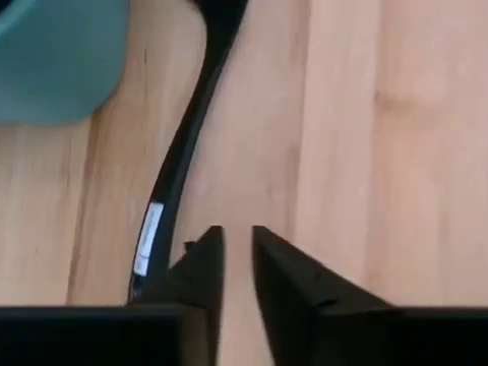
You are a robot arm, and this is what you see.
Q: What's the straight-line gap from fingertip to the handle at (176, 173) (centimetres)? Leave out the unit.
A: 9.6
